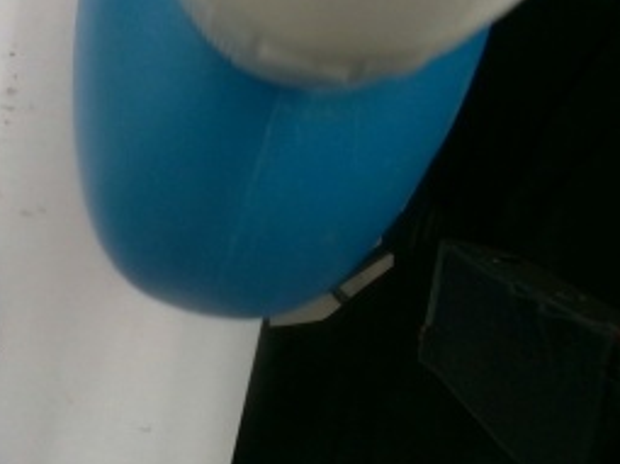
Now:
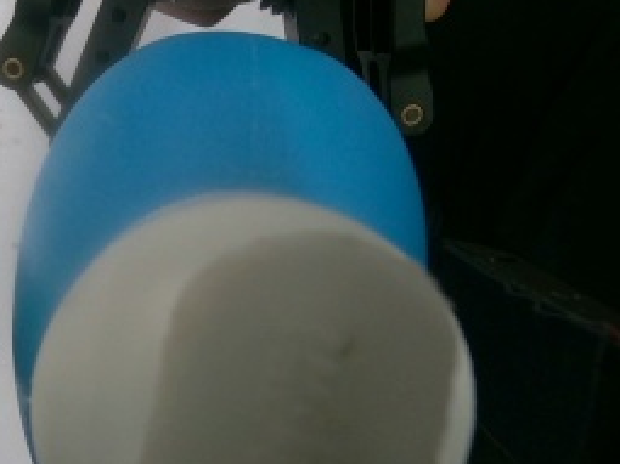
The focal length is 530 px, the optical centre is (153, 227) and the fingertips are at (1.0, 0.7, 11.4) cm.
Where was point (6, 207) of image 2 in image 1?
[17, 174]
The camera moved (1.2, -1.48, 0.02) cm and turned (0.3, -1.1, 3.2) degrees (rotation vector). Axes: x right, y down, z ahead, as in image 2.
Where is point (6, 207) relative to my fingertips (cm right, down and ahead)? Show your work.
Match in image 1: (17, 174)
Lens distortion: small
Corrected for the turn = (17, 174) rotated by (-0.3, 1.1, -3.2) degrees = (25, 184)
Parallax in y = 184 - 207 = -23 px
Pixels from centre = 184 - 227 = -43 px
Depth = (focal length * move down - pixels from centre * move ahead) / parallax = (530 * (-1.48) - (-43) * 0.02) / (-23) = (-784.4 - (-0.86)) / (-23) = -783.54 / (-23) = 34.1 cm
Right of the camera = (x - centre x) * depth / focal length = (6 - 153) * 34.1 / 530 = -9.5 cm
Down from the camera = (y - centre y) * depth / focal length = (207 - 227) * 34.1 / 530 = -1.3 cm
From the fingertips = (right, down, depth) - fingertips = (-9.5, -1.3, 34.1) - (1.0, 0.7, 11.4) = (-10.5, -2.0, 22.7) cm
Would the fingertips close on that exact spot? no
